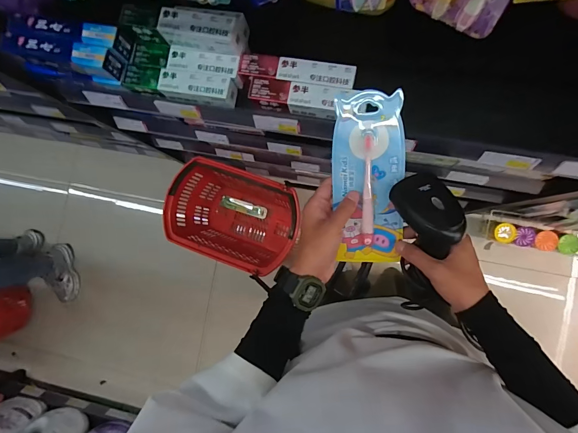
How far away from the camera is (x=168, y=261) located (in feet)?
6.10

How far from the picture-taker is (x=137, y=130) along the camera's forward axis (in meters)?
0.99

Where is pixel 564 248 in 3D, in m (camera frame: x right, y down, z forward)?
(0.883, 0.102, 1.066)

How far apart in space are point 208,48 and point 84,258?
1.46m

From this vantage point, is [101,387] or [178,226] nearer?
[178,226]

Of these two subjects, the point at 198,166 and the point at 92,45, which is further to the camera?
the point at 198,166

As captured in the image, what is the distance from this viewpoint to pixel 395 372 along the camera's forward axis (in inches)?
13.70

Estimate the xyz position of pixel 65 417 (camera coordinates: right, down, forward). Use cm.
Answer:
(-87.4, 78.9, 130.4)

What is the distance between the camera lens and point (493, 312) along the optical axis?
1.244ft

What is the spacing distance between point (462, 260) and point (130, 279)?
1.75 meters

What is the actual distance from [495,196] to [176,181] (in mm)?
1036

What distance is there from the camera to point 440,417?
275mm

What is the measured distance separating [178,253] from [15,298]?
28.68 inches

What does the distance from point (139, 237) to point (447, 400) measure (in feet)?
5.98

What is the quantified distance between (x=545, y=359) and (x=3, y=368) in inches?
80.03

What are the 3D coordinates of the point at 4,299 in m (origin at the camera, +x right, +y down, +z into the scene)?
(-1.181, 0.345, 1.383)

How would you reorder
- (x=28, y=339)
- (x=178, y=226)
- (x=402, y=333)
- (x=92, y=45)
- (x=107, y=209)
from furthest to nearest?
(x=107, y=209)
(x=28, y=339)
(x=178, y=226)
(x=92, y=45)
(x=402, y=333)

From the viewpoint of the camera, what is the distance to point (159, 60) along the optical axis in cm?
68.9

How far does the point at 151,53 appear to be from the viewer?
2.246 feet

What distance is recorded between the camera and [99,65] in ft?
2.07

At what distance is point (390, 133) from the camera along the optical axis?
411 millimetres

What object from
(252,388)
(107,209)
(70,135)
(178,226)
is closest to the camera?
(252,388)
